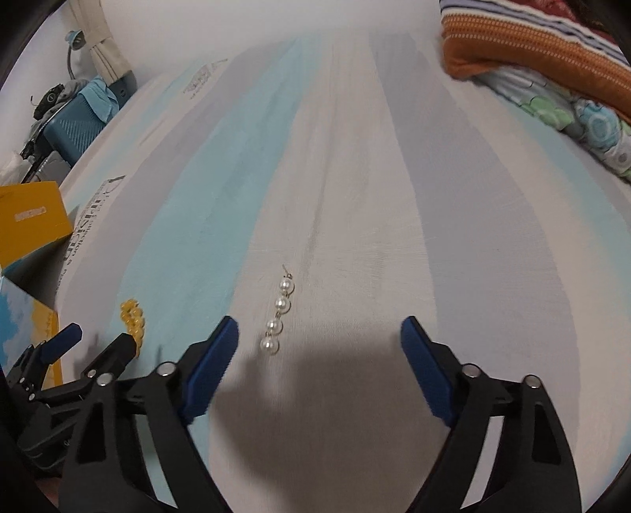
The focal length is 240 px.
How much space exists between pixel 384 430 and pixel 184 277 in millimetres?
196

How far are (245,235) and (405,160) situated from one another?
0.187 metres

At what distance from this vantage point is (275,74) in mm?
450

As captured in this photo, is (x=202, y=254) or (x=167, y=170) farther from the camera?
(x=167, y=170)

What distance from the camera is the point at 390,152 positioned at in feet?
0.838

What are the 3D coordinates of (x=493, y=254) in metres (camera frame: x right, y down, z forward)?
(0.145, -0.002, 0.169)

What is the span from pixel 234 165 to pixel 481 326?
30.3 cm

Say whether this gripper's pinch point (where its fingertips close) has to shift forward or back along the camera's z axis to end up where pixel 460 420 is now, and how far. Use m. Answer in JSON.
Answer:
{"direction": "back", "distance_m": 0.084}

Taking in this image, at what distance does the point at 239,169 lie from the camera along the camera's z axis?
0.265m

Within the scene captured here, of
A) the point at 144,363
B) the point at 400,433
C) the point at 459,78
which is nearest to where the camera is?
the point at 400,433

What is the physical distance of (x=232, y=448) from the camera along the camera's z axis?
114 mm

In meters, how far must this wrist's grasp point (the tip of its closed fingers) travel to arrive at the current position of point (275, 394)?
0.059

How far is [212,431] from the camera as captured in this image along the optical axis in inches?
4.74

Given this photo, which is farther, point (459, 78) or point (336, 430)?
point (459, 78)

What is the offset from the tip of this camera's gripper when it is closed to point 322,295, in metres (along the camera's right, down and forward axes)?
(-0.001, -0.010, 0.039)

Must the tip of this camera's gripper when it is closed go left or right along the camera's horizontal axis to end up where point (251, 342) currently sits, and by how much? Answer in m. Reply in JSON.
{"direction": "left", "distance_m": 0.049}

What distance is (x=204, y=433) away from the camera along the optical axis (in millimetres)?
119

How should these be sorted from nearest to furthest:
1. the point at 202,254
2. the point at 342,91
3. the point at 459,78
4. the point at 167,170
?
1. the point at 202,254
2. the point at 167,170
3. the point at 342,91
4. the point at 459,78

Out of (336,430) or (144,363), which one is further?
(144,363)

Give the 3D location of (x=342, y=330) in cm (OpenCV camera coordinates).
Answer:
(1.3, 4.8, 15.4)

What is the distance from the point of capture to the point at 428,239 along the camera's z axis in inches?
7.27

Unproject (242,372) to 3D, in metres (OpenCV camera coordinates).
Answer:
(-0.053, 0.077, 0.143)

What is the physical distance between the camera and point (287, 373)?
0.141 meters

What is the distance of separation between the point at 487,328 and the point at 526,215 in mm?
145

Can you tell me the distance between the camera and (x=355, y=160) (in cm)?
25.1

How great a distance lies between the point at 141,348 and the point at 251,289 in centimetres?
11.8

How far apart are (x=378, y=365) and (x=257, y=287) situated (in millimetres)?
102
